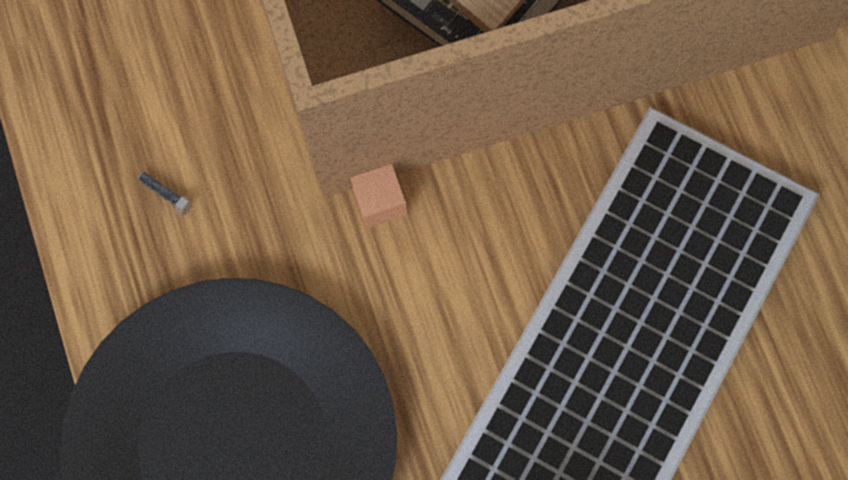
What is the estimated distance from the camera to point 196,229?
95.3 cm

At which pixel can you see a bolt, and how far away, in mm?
(167,194), 950 mm

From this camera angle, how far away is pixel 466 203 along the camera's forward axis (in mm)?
954

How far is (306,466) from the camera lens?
904 millimetres

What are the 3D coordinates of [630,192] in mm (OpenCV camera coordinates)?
(141, -32, 939)

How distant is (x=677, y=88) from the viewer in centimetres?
97.4

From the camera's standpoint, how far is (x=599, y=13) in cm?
80.6

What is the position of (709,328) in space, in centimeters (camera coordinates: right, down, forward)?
(19.0, 5.9, 91.4)

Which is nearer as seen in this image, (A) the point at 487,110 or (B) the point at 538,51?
(B) the point at 538,51

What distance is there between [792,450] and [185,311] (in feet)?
1.355

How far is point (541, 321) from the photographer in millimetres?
917

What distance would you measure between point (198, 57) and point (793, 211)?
43.1 cm

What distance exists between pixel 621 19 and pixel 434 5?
0.482 feet

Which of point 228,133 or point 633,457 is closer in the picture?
point 633,457

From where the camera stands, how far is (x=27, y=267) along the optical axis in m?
1.775

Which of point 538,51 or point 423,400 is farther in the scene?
point 423,400

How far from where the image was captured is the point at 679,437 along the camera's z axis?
0.895 metres

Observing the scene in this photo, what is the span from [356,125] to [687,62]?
242 mm
